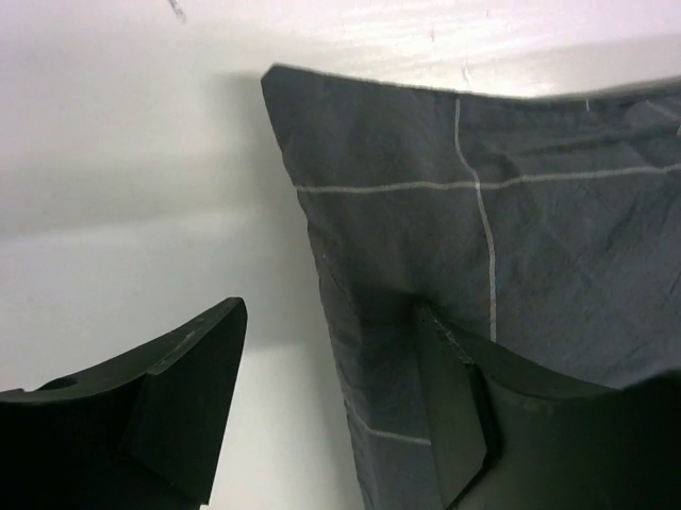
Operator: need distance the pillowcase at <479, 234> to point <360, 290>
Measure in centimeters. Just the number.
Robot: 5.0
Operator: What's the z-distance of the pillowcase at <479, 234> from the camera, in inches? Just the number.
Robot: 6.2
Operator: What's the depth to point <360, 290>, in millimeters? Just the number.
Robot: 151
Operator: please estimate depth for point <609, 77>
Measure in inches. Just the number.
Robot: 7.7
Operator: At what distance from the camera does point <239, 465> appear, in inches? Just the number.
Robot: 9.3
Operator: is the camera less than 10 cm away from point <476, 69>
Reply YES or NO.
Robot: NO
